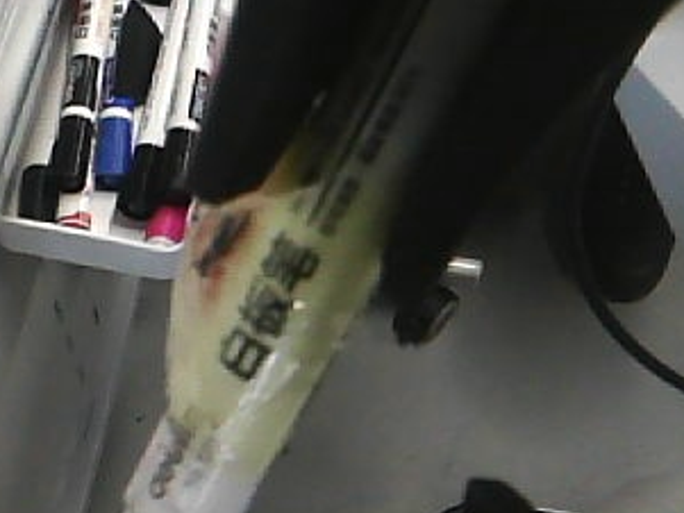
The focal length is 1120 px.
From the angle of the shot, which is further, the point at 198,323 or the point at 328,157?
the point at 198,323

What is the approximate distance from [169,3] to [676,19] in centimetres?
22.4

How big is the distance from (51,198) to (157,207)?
0.045 meters

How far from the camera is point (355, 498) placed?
1.121 m

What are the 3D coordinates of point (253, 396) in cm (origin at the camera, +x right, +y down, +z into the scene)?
(-1.0, 1.6, 13.1)

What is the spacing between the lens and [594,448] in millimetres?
1182

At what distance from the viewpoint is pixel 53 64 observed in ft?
1.593

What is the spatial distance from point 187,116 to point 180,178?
29mm

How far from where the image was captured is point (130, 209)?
1.515ft

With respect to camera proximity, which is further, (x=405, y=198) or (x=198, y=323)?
(x=198, y=323)

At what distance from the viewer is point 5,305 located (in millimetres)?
484

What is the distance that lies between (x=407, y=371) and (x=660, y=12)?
1.114m

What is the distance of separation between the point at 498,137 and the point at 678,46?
37.7 centimetres

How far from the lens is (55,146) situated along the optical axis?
459mm

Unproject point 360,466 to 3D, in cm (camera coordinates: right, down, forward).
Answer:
(1.7, 21.1, 113.9)

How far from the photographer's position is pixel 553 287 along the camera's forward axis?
126.9 cm

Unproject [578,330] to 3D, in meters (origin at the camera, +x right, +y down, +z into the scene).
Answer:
(0.250, 0.079, 1.245)

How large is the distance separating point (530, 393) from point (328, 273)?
1109 mm

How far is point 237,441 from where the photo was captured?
0.438ft

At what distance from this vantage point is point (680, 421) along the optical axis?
1.207 metres
